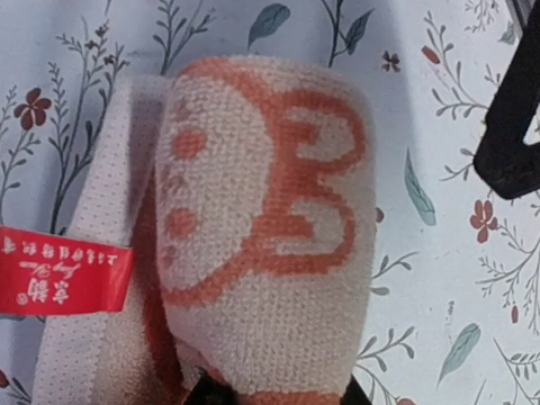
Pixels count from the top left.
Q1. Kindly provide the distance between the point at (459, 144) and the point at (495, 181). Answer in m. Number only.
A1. 0.075

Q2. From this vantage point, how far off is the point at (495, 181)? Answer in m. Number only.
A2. 0.087

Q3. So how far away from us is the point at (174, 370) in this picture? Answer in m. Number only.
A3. 0.088

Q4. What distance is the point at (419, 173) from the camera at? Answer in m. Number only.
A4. 0.146

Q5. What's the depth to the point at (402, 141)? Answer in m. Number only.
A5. 0.146

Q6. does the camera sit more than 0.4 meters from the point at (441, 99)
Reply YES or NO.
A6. NO.

